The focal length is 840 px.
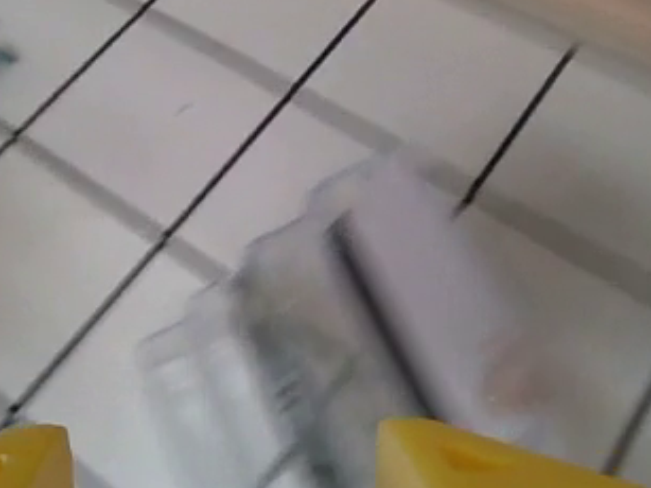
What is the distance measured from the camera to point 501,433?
24.5 centimetres

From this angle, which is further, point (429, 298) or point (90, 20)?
point (90, 20)

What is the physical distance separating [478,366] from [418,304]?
2.6 centimetres

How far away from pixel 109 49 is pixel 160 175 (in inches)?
3.34

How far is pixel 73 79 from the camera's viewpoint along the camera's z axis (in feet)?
1.378

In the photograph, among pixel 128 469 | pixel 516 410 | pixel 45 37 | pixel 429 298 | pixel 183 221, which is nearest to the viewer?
pixel 516 410

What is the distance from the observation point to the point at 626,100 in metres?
0.412

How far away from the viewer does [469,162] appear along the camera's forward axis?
1.301 ft

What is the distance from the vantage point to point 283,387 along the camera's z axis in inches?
10.82

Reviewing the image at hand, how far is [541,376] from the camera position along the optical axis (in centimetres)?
35.3

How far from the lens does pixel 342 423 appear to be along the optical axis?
0.264m

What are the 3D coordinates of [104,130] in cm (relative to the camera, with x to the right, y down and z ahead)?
(-10.9, -5.6, 40.2)

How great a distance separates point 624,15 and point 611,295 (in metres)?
0.148

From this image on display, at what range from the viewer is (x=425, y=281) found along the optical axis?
263mm

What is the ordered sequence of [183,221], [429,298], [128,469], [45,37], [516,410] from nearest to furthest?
1. [516,410]
2. [429,298]
3. [128,469]
4. [183,221]
5. [45,37]

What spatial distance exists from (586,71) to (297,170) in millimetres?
150

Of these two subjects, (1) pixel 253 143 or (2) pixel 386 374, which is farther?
(1) pixel 253 143

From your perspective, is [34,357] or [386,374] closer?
[386,374]

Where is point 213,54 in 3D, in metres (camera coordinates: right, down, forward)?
(-0.058, -0.098, 0.424)

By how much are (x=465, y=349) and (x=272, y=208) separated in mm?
153

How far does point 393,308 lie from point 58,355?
0.523 feet

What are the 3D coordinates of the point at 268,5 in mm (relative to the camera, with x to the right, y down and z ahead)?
(-30, -128, 439)

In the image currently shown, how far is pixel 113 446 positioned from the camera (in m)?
0.335
